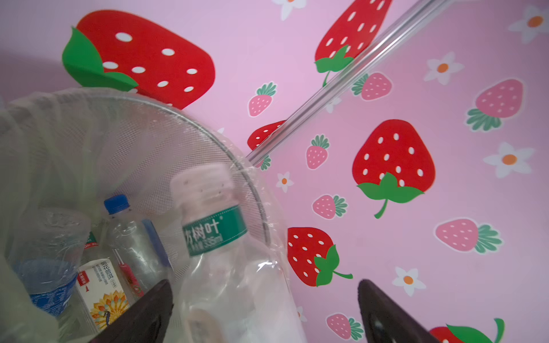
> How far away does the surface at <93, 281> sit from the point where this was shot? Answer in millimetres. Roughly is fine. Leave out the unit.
274
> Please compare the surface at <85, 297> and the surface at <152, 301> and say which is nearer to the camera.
surface at <152, 301>
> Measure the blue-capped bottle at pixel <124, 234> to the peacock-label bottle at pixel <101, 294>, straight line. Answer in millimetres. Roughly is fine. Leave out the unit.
82
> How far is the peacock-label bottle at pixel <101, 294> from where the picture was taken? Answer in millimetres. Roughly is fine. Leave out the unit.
272
